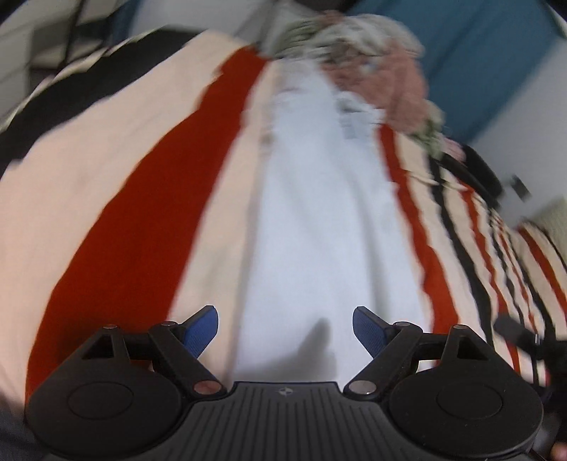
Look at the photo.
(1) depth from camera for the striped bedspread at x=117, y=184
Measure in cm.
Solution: 20.0
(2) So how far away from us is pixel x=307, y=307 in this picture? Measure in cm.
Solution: 22.2
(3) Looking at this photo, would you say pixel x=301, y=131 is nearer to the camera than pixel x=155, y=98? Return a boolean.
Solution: false
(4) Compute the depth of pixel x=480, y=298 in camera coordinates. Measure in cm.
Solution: 44.6
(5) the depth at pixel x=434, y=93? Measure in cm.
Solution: 143.7
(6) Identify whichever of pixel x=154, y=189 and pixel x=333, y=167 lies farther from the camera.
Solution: pixel x=333, y=167
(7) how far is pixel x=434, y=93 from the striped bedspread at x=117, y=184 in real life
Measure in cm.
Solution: 202.2
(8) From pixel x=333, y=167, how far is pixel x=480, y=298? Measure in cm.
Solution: 41.7
